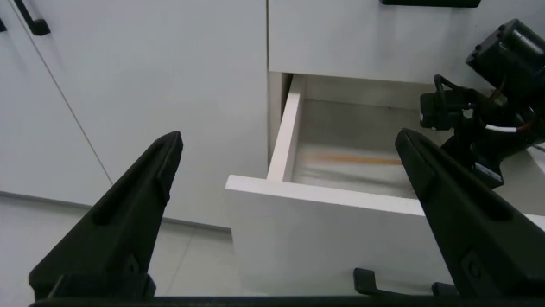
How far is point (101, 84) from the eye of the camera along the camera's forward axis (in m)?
0.467

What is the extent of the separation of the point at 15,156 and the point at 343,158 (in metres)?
0.718

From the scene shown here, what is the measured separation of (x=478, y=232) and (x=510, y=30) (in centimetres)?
29.7

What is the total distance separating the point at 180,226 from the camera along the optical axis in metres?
0.741

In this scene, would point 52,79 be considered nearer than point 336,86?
Yes

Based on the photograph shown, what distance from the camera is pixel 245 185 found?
0.832ft

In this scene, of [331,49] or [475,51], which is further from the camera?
[331,49]

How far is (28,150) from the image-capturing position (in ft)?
2.005

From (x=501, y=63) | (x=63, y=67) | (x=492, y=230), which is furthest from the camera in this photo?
(x=63, y=67)

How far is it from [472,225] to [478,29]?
1.155 feet

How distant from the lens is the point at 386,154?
1.713 ft

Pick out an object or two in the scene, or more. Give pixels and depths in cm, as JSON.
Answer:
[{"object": "chopsticks", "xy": [358, 159], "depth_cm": 51.2}]

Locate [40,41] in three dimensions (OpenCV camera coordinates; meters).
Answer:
(-0.360, -0.173, 0.437)

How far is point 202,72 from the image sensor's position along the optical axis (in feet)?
1.388

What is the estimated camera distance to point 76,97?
49.4 centimetres

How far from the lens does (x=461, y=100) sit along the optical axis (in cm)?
32.1

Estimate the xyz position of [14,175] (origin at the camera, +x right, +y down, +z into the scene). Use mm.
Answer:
(-629, 55, 683)

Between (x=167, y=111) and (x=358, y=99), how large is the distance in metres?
0.404
